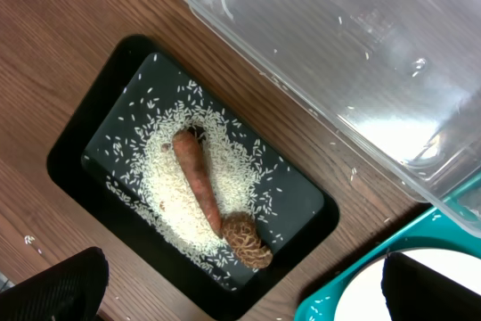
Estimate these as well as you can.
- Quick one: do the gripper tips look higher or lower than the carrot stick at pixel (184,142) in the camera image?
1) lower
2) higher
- 1
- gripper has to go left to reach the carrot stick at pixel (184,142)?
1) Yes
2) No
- 1
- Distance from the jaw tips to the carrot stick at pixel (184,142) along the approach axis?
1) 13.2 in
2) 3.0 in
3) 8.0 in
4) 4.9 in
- 3
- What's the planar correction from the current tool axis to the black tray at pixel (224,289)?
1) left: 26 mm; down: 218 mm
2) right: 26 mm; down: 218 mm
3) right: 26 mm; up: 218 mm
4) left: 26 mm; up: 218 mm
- 1
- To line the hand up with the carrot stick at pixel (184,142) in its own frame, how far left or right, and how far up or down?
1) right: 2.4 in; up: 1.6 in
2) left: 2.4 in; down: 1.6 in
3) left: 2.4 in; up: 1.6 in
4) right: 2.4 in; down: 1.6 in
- 2
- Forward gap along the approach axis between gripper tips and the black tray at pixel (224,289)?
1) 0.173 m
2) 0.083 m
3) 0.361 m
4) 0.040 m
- 1
